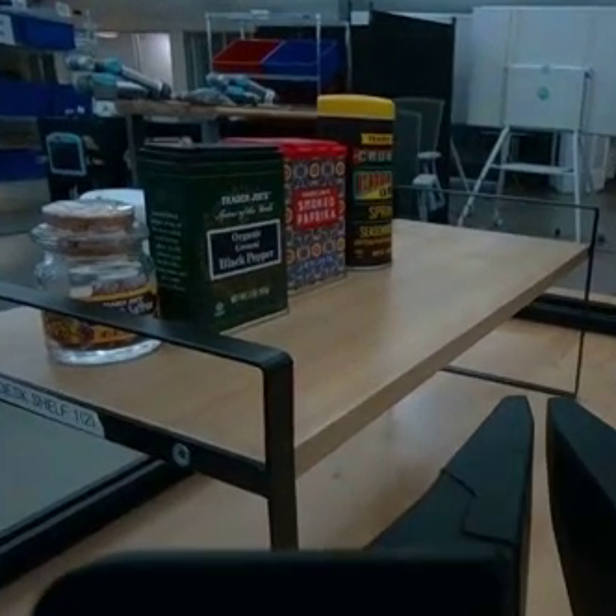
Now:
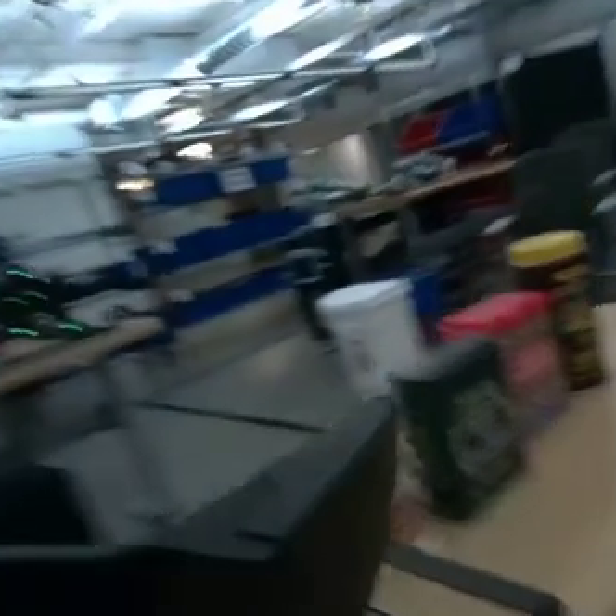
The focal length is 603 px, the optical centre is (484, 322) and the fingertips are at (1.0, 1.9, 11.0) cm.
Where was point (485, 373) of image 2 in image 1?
[263, 187]
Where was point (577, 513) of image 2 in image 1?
[326, 345]
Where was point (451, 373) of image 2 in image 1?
[225, 161]
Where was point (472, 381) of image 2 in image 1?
[245, 186]
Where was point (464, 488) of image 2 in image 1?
[201, 294]
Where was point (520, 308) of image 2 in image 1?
[316, 146]
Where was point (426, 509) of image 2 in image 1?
[151, 304]
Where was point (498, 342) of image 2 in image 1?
[286, 164]
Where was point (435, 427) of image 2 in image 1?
[188, 215]
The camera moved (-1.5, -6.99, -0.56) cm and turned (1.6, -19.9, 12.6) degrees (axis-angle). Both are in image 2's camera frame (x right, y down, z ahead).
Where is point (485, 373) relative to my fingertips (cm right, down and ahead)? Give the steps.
Same point in image 1: (263, 187)
Lens distortion: small
With the camera's turn undone = (263, 187) rotated by (-1.6, 19.9, -12.6) degrees = (460, 239)
Parallax in y = 239 - 373 = -134 px
Pixels from centre = 239 - 322 = -83 px
Depth = (focal length * move down - pixels from centre * move ahead) / parallax = (603 * (-6.99) - (-83) * (-0.56)) / (-134) = (-4214.97 - 46.48) / (-134) = -4261.45 / (-134) = 31.8 cm
Right of the camera = (x - centre x) * depth / focal length = (485 - 484) * 31.8 / 603 = 0.1 cm
Down from the camera = (y - centre y) * depth / focal length = (373 - 322) * 31.8 / 603 = 2.7 cm
From the fingertips = (right, down, depth) - fingertips = (0.1, 2.7, 31.8) - (1.0, 1.9, 11.0) = (-0.9, 0.8, 20.8) cm
Between the fingers? no
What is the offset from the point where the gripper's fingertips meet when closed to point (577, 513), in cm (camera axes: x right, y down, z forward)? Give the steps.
Same point in image 1: (326, 345)
Lens distortion: small
With the camera's turn undone = (326, 345) rotated by (-1.6, 19.9, -12.6) degrees = (548, 371)
Parallax in y = 371 - 513 = -142 px
Pixels from centre = 371 - 322 = 49 px
Depth = (focal length * move down - pixels from centre * move ahead) / parallax = (603 * (-6.99) - 49 * (-0.56)) / (-142) = (-4214.97 - (-27.44)) / (-142) = -4187.53 / (-142) = 29.5 cm
Right of the camera = (x - centre x) * depth / focal length = (577 - 484) * 29.5 / 603 = 4.5 cm
Down from the camera = (y - centre y) * depth / focal length = (513 - 322) * 29.5 / 603 = 9.3 cm
From the fingertips = (right, down, depth) - fingertips = (4.5, 9.3, 29.5) - (1.0, 1.9, 11.0) = (3.5, 7.4, 18.5) cm
Between the fingers? no
